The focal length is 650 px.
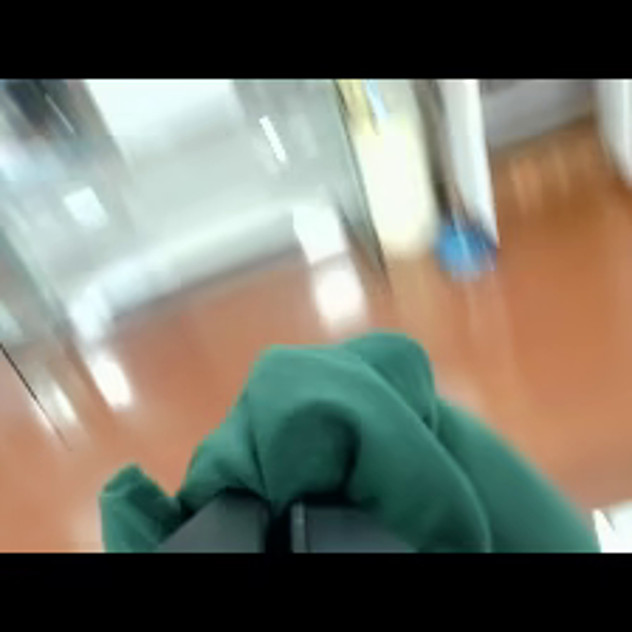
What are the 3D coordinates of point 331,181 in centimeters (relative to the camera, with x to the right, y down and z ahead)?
(10.1, -30.0, 114.6)

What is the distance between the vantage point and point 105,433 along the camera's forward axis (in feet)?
2.773

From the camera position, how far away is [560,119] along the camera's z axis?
3.774 feet

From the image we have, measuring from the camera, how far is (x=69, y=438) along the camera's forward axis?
856mm

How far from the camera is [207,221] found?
3.831 feet

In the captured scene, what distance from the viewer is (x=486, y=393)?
706 millimetres

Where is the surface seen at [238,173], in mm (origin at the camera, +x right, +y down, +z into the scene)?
(-63, -312, 1134)

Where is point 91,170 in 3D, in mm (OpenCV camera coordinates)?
(-308, -305, 1091)

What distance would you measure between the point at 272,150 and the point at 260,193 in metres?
0.076

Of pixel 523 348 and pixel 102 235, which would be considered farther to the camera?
pixel 102 235

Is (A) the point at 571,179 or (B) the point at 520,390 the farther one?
(A) the point at 571,179

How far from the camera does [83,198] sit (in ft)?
3.637

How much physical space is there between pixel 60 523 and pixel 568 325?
628mm

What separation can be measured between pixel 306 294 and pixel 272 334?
0.095 metres

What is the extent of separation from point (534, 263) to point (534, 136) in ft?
1.331

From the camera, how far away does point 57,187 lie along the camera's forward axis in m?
1.091

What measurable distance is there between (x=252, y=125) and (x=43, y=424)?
0.597 m

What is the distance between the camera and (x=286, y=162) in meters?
1.129

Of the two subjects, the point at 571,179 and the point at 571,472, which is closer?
the point at 571,472

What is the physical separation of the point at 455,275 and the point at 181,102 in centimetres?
53.8

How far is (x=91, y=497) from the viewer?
0.756 m
